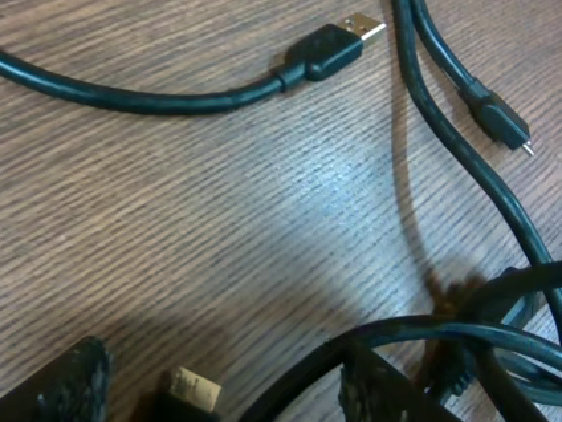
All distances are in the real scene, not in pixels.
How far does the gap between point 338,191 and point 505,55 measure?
0.111 m

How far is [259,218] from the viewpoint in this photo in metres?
0.124

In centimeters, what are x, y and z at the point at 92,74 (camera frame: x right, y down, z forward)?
(-5.0, -3.6, 10.8)

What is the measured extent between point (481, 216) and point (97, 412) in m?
0.144

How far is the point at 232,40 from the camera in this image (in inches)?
5.15

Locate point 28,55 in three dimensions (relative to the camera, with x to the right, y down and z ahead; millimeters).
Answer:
(-64, -40, 101)

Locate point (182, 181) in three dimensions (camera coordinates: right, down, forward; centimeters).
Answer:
(-2.7, -0.8, 11.5)

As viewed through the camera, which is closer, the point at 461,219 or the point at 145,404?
the point at 145,404

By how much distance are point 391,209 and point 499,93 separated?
0.080 m

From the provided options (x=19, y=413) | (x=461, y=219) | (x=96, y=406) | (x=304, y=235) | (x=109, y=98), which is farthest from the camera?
(x=461, y=219)

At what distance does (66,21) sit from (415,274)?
13.0cm

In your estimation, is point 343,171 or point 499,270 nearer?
point 343,171

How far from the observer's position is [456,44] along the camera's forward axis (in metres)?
0.180

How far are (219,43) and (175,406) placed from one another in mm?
101

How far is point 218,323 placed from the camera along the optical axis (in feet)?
0.371

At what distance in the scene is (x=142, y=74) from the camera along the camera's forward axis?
11.5cm

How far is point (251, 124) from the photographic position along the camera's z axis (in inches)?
5.06

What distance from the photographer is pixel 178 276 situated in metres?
0.110

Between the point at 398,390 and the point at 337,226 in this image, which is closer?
the point at 398,390

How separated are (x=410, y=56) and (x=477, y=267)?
0.079 m

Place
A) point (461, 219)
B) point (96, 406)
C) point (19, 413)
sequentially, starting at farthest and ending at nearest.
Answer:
point (461, 219)
point (96, 406)
point (19, 413)

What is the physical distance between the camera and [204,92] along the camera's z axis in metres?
0.123

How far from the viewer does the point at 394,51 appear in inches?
6.40
